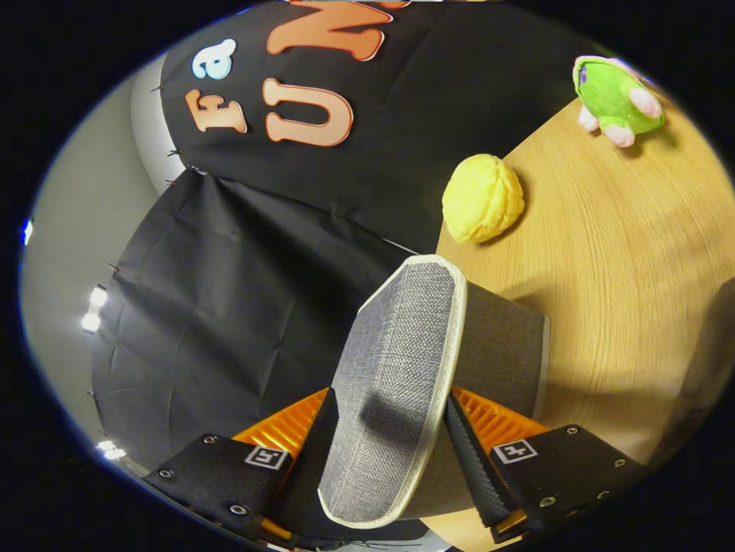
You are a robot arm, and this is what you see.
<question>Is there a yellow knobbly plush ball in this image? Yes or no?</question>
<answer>Yes</answer>
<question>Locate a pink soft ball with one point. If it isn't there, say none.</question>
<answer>none</answer>
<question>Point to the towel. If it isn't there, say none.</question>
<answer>none</answer>
